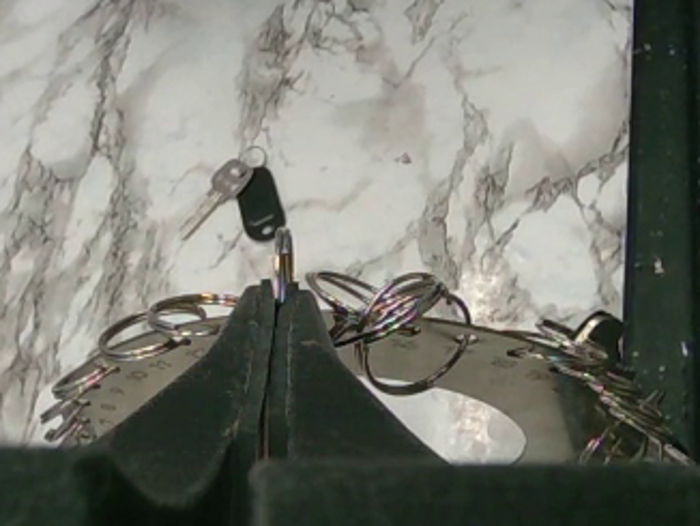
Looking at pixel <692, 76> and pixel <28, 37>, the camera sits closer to pixel <692, 76>.
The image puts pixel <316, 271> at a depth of 16.2 in.
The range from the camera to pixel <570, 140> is 16.0 in.
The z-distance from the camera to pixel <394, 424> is 3.5 in.
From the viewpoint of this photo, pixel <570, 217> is 15.2 in away.
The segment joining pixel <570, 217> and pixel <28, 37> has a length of 15.8 in.
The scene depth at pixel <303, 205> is 17.0 in.
